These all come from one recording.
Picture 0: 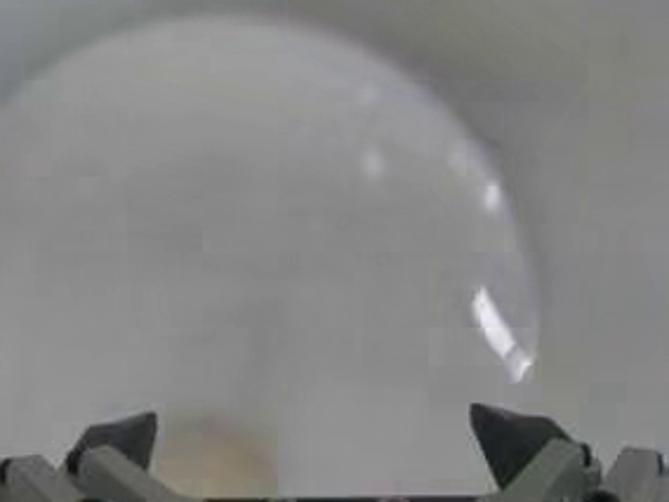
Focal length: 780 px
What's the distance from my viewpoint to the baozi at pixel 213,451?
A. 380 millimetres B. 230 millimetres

A. 380 millimetres

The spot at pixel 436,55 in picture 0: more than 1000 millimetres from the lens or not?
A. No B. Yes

A. No

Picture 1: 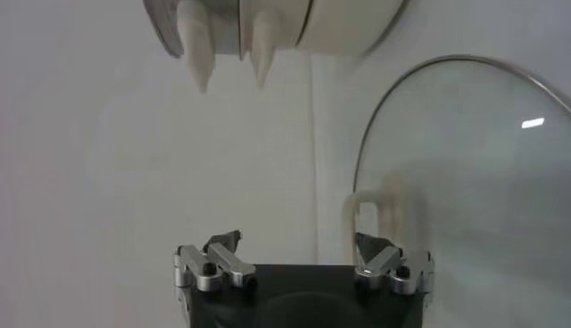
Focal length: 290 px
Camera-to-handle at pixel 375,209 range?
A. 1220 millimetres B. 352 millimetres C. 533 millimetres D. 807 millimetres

B. 352 millimetres

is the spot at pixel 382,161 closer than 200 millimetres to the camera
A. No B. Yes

A. No

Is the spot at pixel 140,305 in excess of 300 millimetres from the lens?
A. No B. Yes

B. Yes

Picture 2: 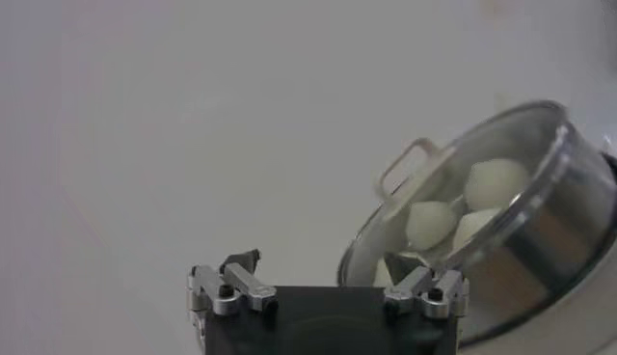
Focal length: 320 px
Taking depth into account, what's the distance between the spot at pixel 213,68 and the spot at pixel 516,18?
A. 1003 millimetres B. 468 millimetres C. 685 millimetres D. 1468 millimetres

C. 685 millimetres

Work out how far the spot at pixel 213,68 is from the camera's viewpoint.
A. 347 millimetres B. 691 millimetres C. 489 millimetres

B. 691 millimetres

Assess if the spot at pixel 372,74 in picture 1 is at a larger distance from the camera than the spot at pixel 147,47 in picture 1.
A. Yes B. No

B. No

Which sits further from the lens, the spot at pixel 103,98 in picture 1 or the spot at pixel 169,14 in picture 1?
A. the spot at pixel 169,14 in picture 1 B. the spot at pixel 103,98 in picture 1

B. the spot at pixel 103,98 in picture 1

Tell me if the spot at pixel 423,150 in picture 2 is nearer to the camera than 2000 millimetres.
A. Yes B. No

A. Yes

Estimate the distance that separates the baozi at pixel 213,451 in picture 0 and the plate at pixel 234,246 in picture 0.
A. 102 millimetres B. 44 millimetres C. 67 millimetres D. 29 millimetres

A. 102 millimetres

